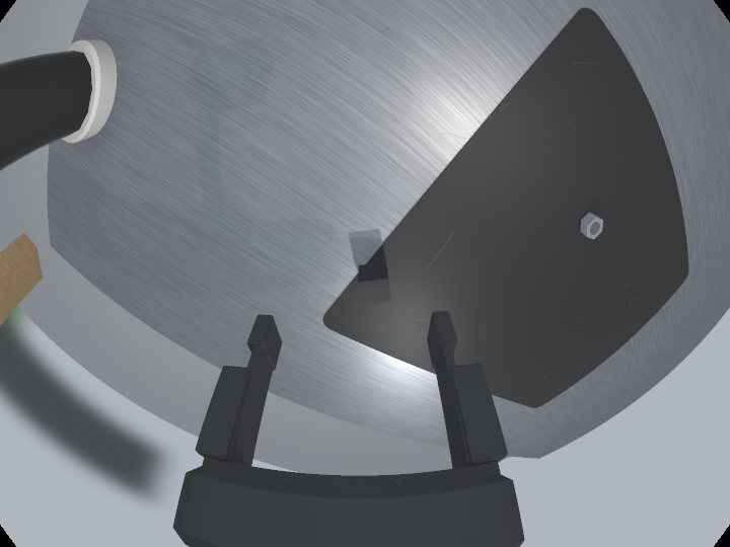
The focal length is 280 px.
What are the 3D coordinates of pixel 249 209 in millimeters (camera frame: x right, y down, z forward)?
(-83, -46, 183)

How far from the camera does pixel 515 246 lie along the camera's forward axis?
0.197 m

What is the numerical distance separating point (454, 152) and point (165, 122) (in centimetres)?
20.3

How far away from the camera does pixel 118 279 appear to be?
0.223 m

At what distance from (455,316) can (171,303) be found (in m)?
0.286

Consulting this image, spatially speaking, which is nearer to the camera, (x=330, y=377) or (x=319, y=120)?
(x=319, y=120)

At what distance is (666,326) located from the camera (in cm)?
27.9

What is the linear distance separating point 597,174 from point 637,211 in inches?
3.13

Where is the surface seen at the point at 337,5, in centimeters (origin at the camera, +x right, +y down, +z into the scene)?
(-1.6, -15.5, 10.5)

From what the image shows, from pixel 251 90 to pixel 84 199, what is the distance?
0.707 ft

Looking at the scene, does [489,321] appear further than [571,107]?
Yes

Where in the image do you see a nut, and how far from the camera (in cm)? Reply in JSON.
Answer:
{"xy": [595, 227], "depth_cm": 17.7}

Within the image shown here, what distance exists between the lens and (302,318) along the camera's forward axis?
245mm

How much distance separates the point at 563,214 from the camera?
0.178 meters

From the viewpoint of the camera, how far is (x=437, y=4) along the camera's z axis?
0.336 feet

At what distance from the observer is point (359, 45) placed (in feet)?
0.398

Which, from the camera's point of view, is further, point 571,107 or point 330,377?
point 330,377

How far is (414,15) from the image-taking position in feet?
0.356
